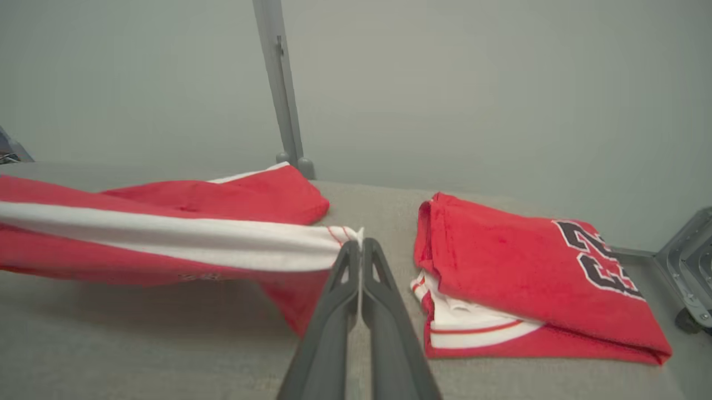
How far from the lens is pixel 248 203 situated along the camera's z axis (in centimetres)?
32.8

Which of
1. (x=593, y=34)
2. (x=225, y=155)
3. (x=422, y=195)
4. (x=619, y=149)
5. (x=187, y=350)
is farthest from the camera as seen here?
(x=225, y=155)

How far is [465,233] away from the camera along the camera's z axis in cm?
26.6

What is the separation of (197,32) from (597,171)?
2.992ft

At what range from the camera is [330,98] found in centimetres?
59.3

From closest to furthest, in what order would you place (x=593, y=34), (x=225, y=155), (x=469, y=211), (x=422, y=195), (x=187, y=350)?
(x=187, y=350)
(x=469, y=211)
(x=422, y=195)
(x=593, y=34)
(x=225, y=155)

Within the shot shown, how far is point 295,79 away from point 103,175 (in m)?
0.39

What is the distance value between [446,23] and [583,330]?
19.83 inches

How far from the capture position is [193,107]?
676mm

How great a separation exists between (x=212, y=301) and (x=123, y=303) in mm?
78

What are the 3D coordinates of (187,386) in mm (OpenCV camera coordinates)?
(-118, 115, 187)

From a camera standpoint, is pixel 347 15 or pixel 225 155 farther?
pixel 225 155

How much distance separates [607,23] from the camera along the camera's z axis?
16.49 inches

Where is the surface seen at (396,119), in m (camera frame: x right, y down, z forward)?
(0.090, -0.225, 0.596)

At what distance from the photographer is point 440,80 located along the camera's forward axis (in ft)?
1.73

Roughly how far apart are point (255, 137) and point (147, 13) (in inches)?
12.66

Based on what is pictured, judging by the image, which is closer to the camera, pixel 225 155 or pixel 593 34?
pixel 593 34

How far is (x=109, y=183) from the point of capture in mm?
393

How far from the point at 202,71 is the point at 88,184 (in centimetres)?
36.9

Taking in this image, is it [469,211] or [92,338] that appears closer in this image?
[92,338]

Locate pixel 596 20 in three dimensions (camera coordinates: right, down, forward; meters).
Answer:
(0.393, -0.330, 0.419)

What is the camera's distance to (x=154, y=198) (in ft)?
1.03

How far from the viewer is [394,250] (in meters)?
0.29
